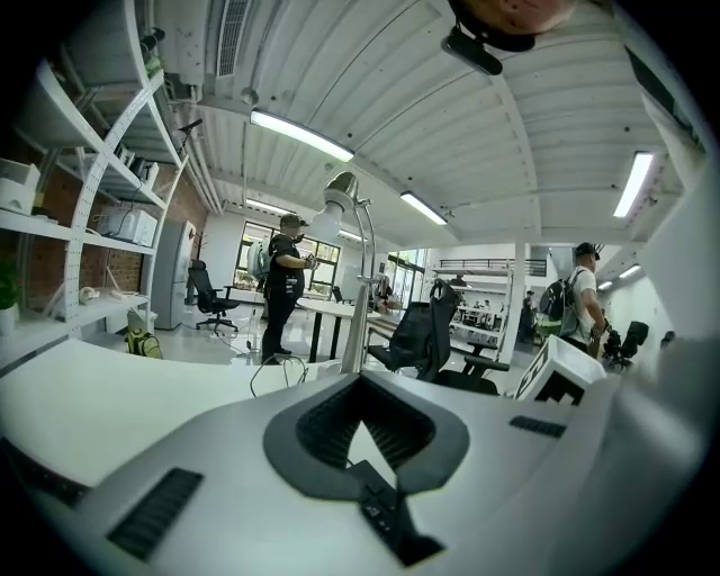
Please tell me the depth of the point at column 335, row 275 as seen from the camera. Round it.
It's about 5.2 m away.
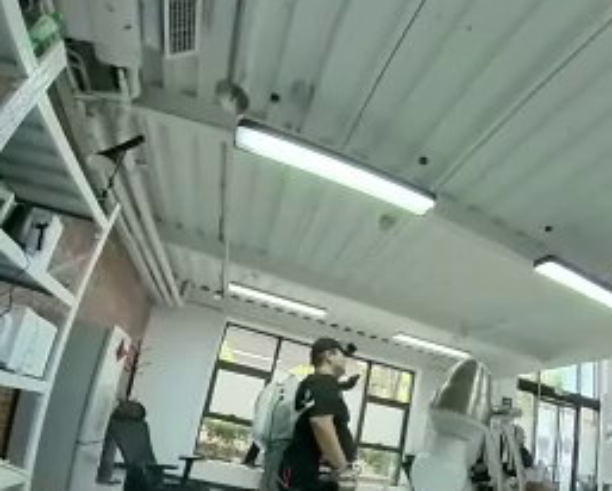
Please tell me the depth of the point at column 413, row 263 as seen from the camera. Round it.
It's about 3.8 m away.
